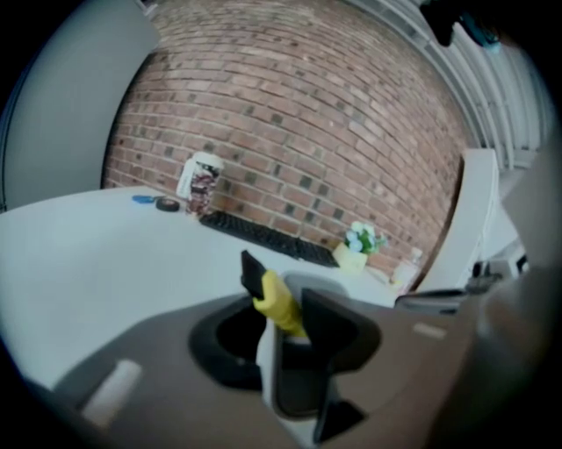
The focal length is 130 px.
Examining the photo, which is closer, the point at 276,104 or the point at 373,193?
the point at 276,104

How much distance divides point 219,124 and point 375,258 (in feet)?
2.96

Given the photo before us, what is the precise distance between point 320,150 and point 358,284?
1.529ft

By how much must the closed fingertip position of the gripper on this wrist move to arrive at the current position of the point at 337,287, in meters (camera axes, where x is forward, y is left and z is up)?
(0.034, -0.059, -0.021)

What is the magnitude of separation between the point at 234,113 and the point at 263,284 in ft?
1.77

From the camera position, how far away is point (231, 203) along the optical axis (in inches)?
18.00

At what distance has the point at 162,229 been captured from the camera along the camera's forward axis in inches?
9.15

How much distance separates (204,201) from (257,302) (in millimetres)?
350

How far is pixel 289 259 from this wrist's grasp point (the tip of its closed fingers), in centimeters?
24.3

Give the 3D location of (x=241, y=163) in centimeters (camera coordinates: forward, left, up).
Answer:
(42.2, 14.2, 21.4)

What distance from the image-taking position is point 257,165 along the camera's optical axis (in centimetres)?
42.9

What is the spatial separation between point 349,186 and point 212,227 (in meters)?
0.50

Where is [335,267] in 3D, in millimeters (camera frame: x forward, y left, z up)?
(391, -166, -132)

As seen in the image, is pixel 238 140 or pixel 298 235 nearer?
pixel 238 140

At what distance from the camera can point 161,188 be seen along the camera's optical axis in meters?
0.41

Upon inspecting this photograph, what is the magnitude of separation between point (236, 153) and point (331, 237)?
19.02 inches

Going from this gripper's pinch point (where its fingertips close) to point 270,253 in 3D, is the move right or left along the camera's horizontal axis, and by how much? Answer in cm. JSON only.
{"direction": "left", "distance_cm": 4.0}

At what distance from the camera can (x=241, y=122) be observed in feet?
1.25

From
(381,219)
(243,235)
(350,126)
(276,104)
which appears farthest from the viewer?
(381,219)

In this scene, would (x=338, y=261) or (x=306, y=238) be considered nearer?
(x=338, y=261)

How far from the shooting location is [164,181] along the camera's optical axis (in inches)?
16.05

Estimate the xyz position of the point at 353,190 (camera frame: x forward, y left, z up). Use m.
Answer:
(0.482, -0.283, 0.138)

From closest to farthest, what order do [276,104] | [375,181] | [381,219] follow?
[276,104] < [375,181] < [381,219]

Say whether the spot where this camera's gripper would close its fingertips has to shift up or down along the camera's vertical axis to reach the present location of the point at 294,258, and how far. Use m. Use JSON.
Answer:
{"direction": "down", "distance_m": 0.038}

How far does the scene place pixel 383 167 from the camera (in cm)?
46.4

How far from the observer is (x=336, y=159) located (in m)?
0.44

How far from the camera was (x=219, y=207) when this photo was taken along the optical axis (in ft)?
1.50
